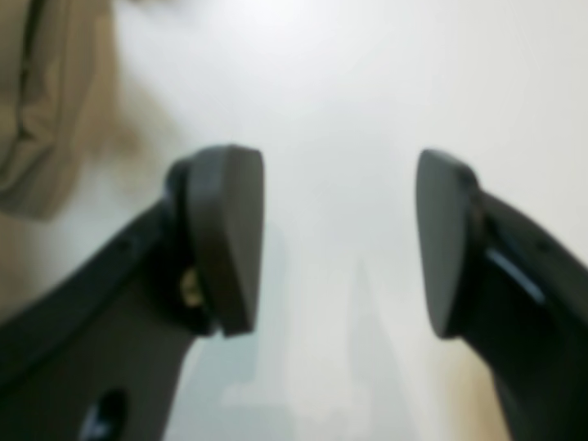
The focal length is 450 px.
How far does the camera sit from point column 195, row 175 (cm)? The depth is 8.7 centimeters.
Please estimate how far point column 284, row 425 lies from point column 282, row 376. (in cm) 2.1 centimeters or so.
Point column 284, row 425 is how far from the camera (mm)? About 196 millimeters from the camera.
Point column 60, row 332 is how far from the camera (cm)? Around 6.4 centimeters.
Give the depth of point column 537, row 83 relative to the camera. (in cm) Roughly 15.7 centimeters.
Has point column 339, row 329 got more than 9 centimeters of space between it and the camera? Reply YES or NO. YES.
